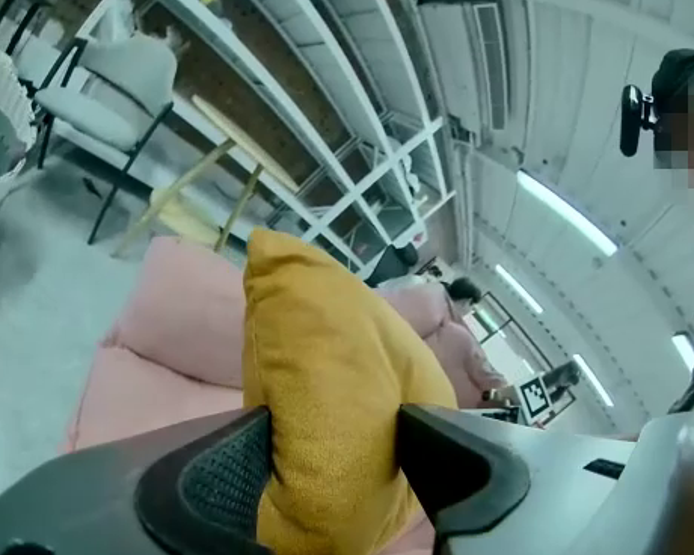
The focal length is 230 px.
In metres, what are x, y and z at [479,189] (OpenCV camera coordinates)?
(2.211, -1.497, 3.495)

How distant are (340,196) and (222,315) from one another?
239.2 centimetres

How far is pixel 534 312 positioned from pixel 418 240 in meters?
4.023

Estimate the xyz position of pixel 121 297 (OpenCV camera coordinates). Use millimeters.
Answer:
(-831, 61, 625)

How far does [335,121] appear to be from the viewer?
191.6cm

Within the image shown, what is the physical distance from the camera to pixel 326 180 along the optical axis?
2.233 m

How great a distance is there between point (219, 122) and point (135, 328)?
2.348ft

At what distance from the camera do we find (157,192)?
2.661 feet

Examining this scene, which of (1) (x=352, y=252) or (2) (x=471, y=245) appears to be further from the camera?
(2) (x=471, y=245)

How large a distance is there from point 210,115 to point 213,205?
107.5 cm

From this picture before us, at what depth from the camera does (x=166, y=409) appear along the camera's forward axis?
21.2 cm

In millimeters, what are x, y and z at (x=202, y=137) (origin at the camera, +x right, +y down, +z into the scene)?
(-1075, -1092, 1429)

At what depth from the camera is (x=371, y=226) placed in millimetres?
2788

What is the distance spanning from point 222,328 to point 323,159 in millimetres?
1669

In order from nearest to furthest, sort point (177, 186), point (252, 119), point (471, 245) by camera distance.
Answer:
point (177, 186) → point (252, 119) → point (471, 245)

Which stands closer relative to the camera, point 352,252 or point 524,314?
point 352,252

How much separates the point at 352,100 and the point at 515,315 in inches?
229.78

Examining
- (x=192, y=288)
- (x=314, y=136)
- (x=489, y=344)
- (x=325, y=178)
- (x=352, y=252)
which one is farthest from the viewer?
(x=489, y=344)

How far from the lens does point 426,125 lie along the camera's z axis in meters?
1.675

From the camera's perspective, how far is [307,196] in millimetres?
2251

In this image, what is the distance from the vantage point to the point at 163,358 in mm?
233

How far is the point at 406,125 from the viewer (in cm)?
195.3
